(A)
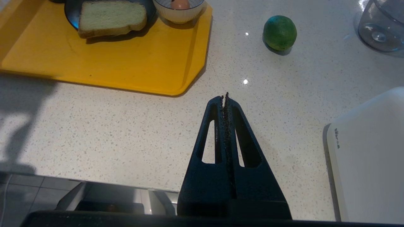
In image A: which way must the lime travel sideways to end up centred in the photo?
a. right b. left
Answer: b
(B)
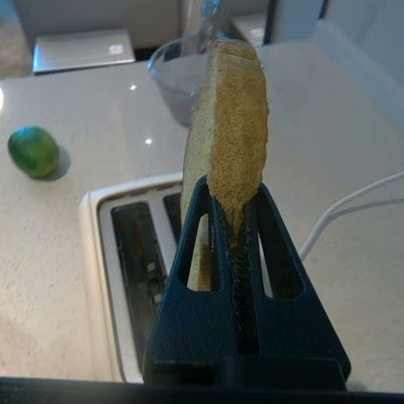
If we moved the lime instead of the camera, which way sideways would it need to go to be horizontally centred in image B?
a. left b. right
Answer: b
